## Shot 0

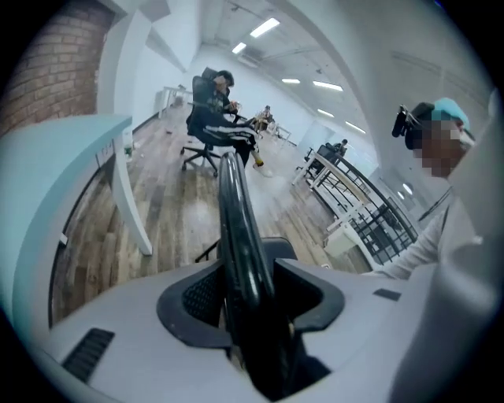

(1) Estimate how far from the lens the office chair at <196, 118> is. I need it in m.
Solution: 0.99
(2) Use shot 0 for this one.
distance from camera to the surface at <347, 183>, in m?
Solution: 1.42
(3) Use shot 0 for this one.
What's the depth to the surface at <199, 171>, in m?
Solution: 1.37
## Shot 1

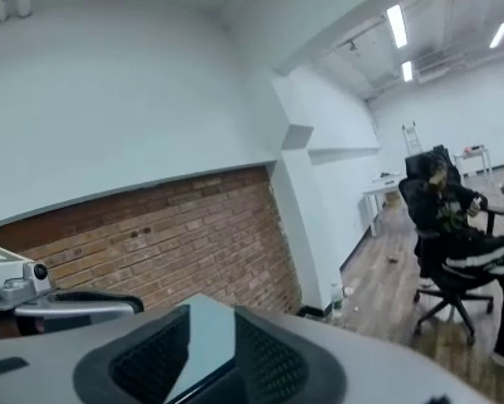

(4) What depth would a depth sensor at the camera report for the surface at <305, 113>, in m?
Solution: 1.57
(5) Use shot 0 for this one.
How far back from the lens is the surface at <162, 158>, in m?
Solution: 1.24
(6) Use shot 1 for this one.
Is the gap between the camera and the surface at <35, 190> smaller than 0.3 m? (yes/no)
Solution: no
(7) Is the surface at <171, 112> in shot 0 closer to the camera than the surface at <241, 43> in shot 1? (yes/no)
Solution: no
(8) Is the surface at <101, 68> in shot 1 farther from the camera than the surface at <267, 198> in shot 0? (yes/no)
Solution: no
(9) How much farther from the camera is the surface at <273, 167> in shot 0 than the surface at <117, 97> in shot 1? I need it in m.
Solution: 1.70
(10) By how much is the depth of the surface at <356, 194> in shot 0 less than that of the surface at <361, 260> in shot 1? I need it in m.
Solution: 1.01
